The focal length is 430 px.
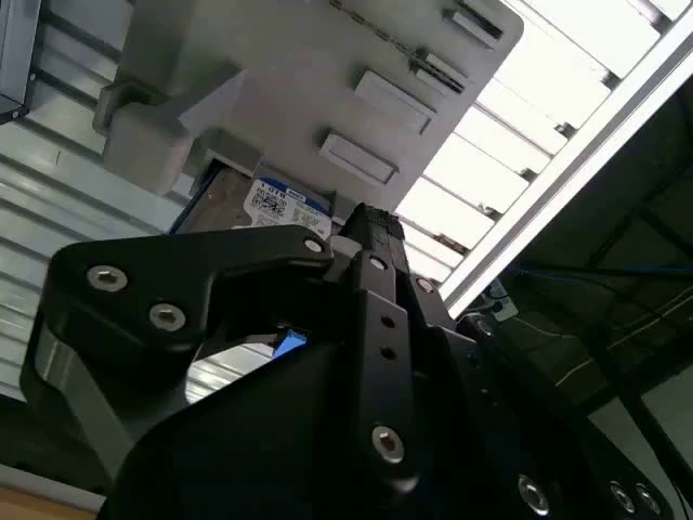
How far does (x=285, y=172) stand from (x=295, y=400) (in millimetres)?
264

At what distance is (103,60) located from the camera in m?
0.288

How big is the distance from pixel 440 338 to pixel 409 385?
2.4cm

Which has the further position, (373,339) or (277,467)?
(373,339)

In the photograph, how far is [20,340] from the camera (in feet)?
1.406

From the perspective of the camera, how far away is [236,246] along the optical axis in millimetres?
98

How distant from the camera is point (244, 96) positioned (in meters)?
0.292

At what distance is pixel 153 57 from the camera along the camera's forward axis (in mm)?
279

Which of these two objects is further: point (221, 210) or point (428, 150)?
point (428, 150)

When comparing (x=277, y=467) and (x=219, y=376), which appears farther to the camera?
(x=219, y=376)

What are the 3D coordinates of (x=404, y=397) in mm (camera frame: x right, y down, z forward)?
(10, 24, 74)

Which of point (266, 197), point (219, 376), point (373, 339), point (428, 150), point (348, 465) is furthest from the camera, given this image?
point (219, 376)

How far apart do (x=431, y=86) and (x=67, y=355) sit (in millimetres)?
251

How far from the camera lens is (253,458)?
0.198 ft

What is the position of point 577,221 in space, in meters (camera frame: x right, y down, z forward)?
(0.677, -0.106, 1.240)

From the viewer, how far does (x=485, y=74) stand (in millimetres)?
281

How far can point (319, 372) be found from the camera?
8.2cm

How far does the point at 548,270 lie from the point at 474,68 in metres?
1.105

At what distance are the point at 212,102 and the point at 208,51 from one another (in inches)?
2.52

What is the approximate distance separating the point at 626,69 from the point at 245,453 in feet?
1.116

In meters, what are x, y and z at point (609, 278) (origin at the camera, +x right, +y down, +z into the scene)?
(0.820, 0.065, 1.320)

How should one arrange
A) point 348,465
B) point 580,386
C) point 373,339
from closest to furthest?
1. point 348,465
2. point 373,339
3. point 580,386

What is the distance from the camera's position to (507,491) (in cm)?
6.4
